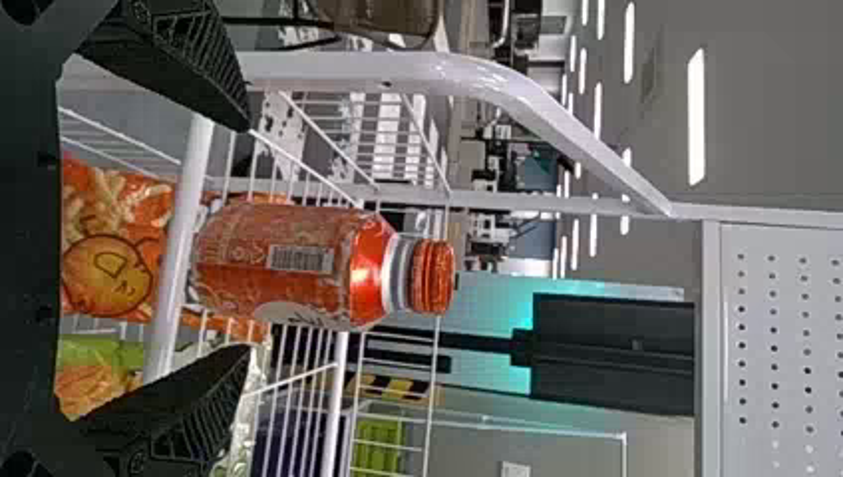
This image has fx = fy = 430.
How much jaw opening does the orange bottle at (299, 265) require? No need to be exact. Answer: 0.06 m or so.
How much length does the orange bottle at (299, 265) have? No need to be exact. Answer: Best guess, 0.13 m.
